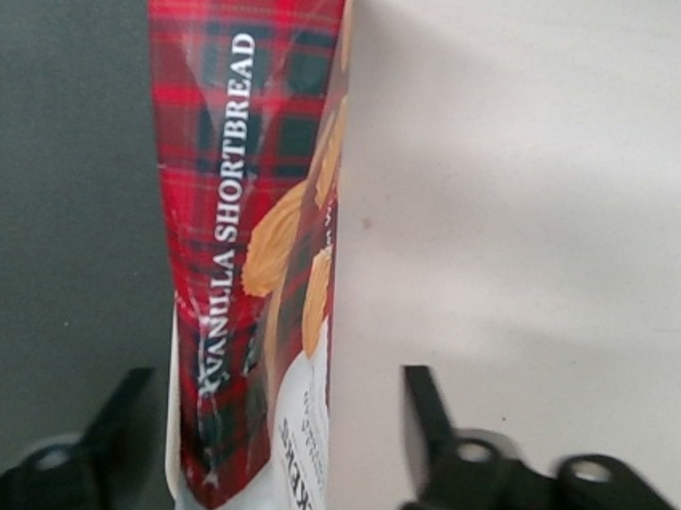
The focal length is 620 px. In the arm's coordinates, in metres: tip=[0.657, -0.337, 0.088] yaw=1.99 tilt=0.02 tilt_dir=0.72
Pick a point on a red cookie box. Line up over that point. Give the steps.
Red cookie box: at (244, 230)
Going straight down, the gripper lands at: (274, 387)
Gap right in the image ≈ -0.003 m
Gap up in the image ≈ 0.050 m
Image right, in the arm's axes = (cos(yaw), sin(yaw)) = (cos(1.99), sin(1.99)) = (-0.407, 0.913)
Image up, in the arm's axes = (-sin(yaw), cos(yaw)) = (-0.913, -0.407)
Move = gap right · image right + gap up · image up = -0.003 · (-0.407, 0.913) + 0.050 · (-0.913, -0.407) = (-0.044, -0.023) m
Goal = tip + move = (0.657, -0.337) + (-0.044, -0.023) = (0.613, -0.360) m
Length of the move = √((-0.044)² + (-0.023)²) = 0.050 m
Already lined up (within 0.02 m)? 0.050 ≥ 0.02, so no
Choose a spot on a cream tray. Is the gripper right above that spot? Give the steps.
Cream tray: at (572, 116)
Going straight down, the gripper lands at: (274, 387)
Gap right in the image ≈ 0.106 m
Gap up in the image ≈ 0.064 m
Image right, in the arm's axes = (cos(yaw), sin(yaw)) = (cos(1.99), sin(1.99)) = (-0.407, 0.913)
Image up, in the arm's axes = (-sin(yaw), cos(yaw)) = (-0.913, -0.407)
Move = gap right · image right + gap up · image up = 0.106 · (-0.407, 0.913) + 0.064 · (-0.913, -0.407) = (-0.102, 0.071) m
Goal = tip + move = (0.657, -0.337) + (-0.102, 0.071) = (0.555, -0.266) m
Length of the move = √((-0.102)² + 0.071²) = 0.124 m
Lined up (within 0.02 m)? 0.124 ≥ 0.02, so no
